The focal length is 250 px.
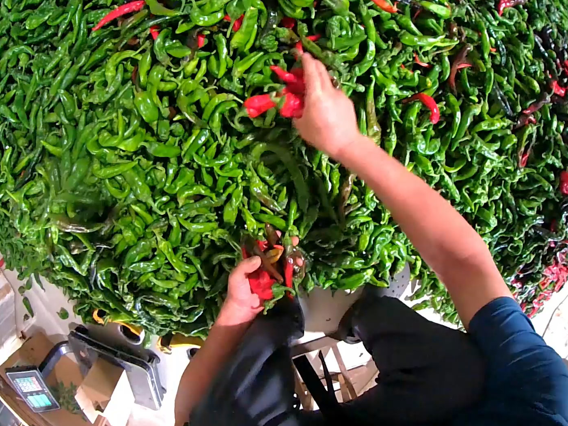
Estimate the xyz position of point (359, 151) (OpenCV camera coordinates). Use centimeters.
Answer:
(10.3, -8.4, 32.1)

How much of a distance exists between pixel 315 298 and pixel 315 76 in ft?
1.651

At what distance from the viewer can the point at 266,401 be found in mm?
219

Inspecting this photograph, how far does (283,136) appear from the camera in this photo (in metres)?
0.451

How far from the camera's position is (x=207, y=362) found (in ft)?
1.102

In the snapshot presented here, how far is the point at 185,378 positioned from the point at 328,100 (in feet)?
1.605

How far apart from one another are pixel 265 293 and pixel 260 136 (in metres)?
0.295

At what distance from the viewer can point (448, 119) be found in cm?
43.5

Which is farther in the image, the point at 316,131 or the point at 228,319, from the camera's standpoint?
the point at 228,319

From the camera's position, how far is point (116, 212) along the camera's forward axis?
0.417m

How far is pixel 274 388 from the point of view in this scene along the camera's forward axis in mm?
250

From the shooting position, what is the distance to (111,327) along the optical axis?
53.4 centimetres

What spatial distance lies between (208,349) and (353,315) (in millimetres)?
360

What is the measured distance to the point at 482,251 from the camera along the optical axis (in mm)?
242

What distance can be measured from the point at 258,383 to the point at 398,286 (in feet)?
1.491

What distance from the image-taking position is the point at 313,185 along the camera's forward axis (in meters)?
0.480

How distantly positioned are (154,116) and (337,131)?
0.290 metres

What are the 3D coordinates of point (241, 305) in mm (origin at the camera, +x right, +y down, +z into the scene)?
(-72, 156, 398)

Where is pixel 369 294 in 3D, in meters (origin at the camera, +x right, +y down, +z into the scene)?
(0.214, 0.207, 0.580)
